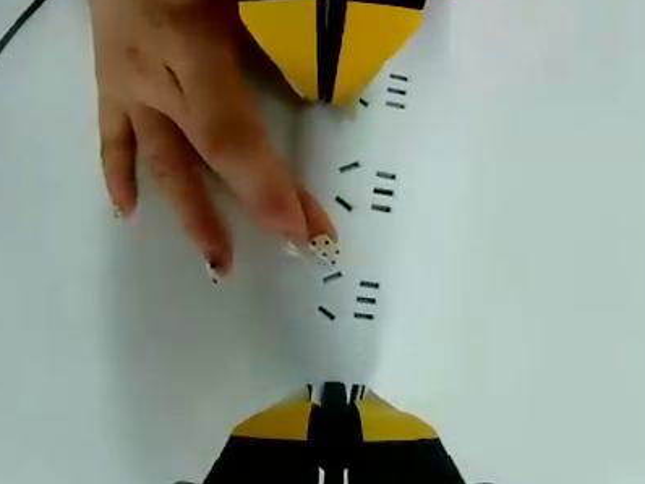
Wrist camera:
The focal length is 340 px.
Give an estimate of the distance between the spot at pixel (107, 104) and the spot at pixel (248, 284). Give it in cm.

~9.3cm.

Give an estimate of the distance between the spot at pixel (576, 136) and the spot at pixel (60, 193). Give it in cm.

~24.9cm.

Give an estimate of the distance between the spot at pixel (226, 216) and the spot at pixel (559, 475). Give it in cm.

~24.9cm.

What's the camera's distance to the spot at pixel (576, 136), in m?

~0.130m.

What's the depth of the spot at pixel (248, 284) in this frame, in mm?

~128mm.

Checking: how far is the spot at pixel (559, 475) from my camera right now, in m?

~0.142m.

